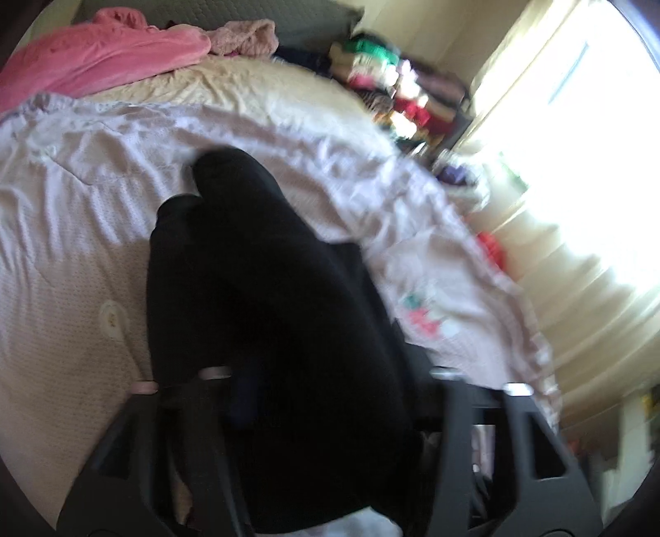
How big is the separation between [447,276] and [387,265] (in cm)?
12.9

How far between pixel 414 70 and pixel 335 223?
1.634 m

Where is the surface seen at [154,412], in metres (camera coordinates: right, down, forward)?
(-0.054, 0.046, 0.054)

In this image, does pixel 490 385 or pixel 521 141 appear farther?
pixel 521 141

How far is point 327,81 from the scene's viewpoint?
3.747ft

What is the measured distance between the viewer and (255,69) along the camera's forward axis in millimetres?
848

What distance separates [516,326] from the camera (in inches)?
14.60

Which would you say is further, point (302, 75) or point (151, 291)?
point (302, 75)

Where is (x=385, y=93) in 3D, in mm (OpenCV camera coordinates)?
(340, -1034, 1271)

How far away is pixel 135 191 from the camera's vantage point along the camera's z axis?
8.45 inches

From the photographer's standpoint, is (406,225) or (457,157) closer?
(406,225)

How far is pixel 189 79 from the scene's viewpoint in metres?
0.526

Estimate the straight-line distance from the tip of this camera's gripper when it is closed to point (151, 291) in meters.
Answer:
0.125

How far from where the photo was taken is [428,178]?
0.620 meters

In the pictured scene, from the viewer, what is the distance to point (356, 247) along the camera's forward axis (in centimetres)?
29.4

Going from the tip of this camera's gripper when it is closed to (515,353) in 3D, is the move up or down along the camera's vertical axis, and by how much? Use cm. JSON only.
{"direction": "down", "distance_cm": 12.2}

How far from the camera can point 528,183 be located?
1.195 meters

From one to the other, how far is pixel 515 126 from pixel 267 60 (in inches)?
63.14

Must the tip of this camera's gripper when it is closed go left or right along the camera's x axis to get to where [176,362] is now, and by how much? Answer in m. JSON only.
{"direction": "left", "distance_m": 0.085}

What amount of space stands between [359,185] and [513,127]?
158.7 centimetres

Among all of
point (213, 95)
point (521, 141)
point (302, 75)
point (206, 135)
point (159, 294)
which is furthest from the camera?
point (521, 141)

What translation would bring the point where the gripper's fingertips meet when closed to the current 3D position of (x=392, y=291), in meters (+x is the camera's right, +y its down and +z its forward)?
(0.074, -0.002, 0.165)

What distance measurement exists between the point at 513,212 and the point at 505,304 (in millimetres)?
1255

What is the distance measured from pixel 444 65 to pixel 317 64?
3.827 feet

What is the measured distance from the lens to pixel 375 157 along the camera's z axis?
0.530 meters

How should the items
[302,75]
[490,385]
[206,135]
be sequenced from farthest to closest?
[302,75] > [206,135] > [490,385]

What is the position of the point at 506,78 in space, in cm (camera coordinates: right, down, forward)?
(124.6, -130.0, 109.5)
